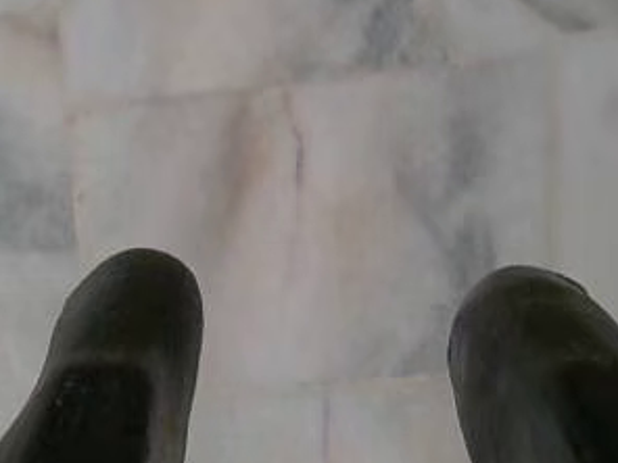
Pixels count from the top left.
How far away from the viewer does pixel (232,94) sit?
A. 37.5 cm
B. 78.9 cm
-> B. 78.9 cm
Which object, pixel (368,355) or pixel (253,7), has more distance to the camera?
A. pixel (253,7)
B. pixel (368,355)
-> A. pixel (253,7)
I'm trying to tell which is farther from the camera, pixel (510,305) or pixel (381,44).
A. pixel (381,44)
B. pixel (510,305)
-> A. pixel (381,44)
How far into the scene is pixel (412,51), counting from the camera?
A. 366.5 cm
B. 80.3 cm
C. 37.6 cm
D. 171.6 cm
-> B. 80.3 cm
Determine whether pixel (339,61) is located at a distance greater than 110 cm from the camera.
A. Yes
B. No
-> B. No
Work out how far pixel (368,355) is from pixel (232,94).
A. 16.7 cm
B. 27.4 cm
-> B. 27.4 cm
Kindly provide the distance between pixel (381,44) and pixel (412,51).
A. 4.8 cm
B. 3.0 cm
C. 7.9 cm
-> B. 3.0 cm
